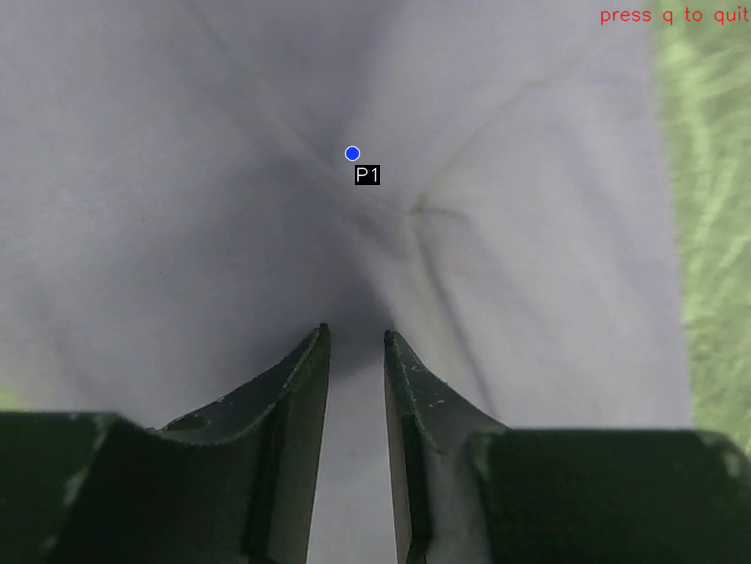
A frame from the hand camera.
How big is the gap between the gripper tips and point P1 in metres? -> roughly 0.059 m
